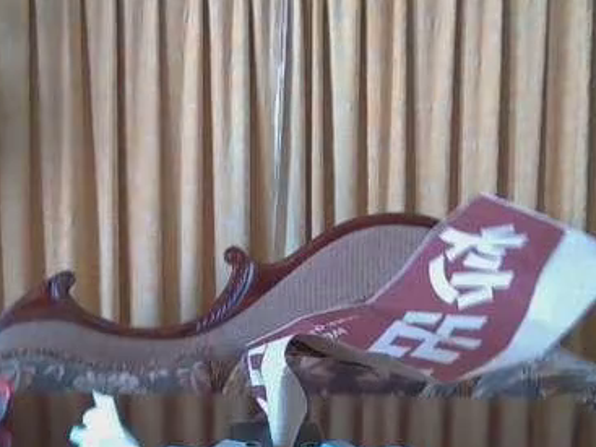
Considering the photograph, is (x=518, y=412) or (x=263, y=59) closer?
(x=518, y=412)

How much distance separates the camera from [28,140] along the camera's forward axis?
255.0 centimetres

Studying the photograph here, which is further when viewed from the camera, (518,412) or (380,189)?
(380,189)

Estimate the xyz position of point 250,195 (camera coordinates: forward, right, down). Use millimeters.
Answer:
(2563, -190, -107)

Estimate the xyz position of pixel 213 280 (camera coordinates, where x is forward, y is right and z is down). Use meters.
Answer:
(2.578, -0.345, 0.234)

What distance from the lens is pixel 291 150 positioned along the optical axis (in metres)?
2.580

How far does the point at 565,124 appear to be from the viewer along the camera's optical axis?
267.8 cm

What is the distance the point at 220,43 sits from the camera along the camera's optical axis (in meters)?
2.584

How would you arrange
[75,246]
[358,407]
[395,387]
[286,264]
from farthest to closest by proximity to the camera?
[75,246] > [286,264] > [395,387] > [358,407]

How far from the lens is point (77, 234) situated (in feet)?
8.359

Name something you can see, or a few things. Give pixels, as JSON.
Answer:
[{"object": "wrapper", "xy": [460, 293]}]

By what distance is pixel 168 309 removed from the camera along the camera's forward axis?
2564 millimetres

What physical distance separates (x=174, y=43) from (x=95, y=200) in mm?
707

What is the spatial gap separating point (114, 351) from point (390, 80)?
152.8 cm

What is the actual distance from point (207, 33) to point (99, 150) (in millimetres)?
632

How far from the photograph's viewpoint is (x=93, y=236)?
256.8 centimetres

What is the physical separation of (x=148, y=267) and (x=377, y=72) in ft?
3.967

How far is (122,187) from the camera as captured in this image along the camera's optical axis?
257.1cm
